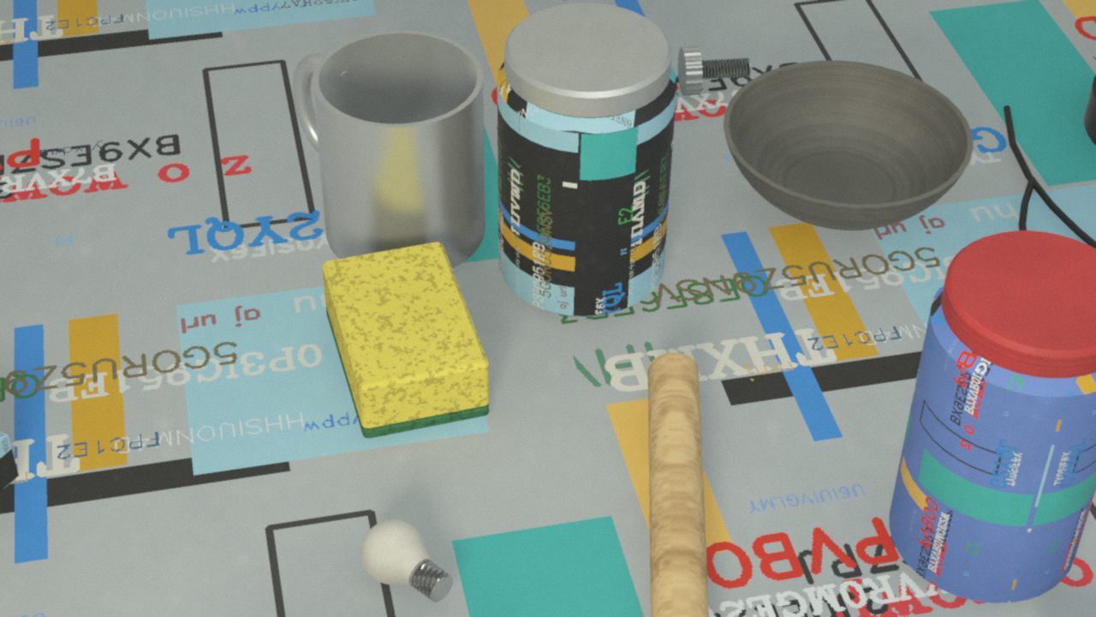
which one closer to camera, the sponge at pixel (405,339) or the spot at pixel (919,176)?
sponge at pixel (405,339)
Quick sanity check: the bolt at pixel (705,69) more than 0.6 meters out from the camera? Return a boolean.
true
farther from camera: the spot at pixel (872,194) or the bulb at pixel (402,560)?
spot at pixel (872,194)
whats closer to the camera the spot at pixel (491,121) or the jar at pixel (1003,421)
jar at pixel (1003,421)
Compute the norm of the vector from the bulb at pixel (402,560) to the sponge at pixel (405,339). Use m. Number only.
0.128
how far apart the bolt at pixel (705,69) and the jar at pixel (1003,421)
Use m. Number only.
0.411
